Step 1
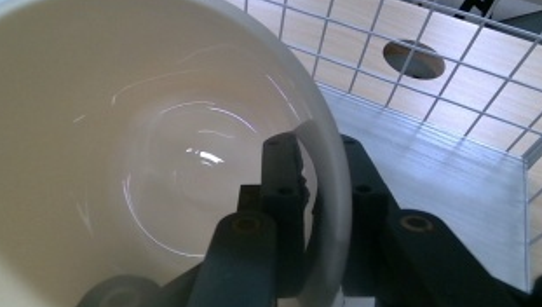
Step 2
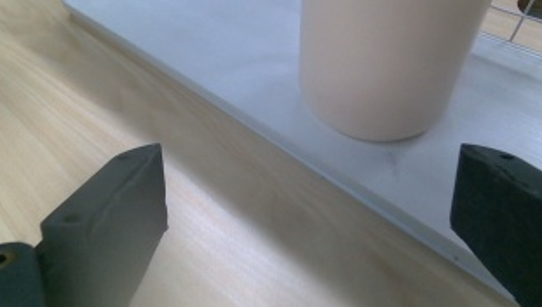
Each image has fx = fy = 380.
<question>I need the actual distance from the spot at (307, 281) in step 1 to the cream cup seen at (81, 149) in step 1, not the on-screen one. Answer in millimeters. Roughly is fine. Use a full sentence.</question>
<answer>The cream cup seen at (81, 149) in step 1 lies at a distance from the spot at (307, 281) in step 1 of about 114 millimeters.</answer>
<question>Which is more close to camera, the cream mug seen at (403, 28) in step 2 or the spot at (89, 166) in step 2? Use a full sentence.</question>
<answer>Between the cream mug seen at (403, 28) in step 2 and the spot at (89, 166) in step 2, the one closer to the camera is the cream mug seen at (403, 28) in step 2.</answer>
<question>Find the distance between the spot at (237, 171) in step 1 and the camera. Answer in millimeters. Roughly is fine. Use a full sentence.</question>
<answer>The spot at (237, 171) in step 1 is at a depth of 161 millimeters.</answer>
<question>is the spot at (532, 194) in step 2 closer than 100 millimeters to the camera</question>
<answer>Yes.</answer>
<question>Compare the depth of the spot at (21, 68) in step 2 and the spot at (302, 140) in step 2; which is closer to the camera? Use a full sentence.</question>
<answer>From the camera's viewpoint, the closer of the spot at (21, 68) in step 2 and the spot at (302, 140) in step 2 is the spot at (302, 140) in step 2.</answer>
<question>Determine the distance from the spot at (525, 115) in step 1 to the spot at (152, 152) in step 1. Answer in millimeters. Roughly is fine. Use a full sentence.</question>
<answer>The vector from the spot at (525, 115) in step 1 to the spot at (152, 152) in step 1 has a length of 247 millimeters.</answer>
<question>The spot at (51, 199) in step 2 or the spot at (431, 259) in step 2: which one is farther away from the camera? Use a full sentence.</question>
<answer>Measured from the camera, the farther of the spot at (51, 199) in step 2 and the spot at (431, 259) in step 2 is the spot at (51, 199) in step 2.</answer>
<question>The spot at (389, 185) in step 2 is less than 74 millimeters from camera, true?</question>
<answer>No.</answer>
